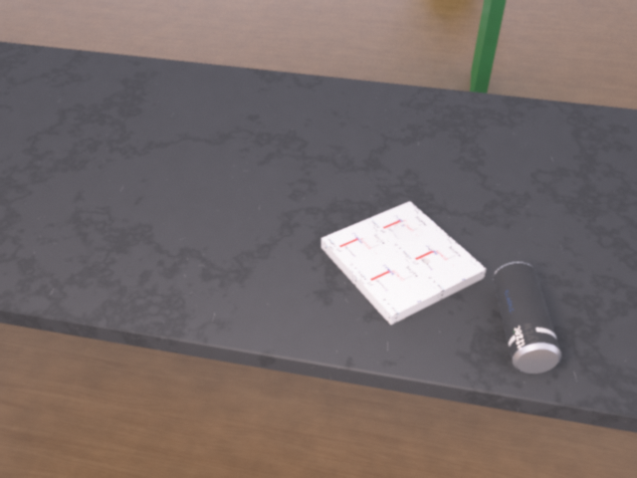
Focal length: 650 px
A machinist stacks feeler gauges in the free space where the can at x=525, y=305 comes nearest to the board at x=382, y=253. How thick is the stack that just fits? About 2.1 cm.
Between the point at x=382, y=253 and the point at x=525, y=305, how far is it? About 19.8 cm.
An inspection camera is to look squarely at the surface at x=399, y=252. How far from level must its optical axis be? About 90 deg.
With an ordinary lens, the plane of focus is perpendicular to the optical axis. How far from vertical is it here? About 43 deg.
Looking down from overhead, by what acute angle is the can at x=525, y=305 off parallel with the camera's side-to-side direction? About 89 deg.
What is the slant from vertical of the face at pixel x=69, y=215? About 90 deg.
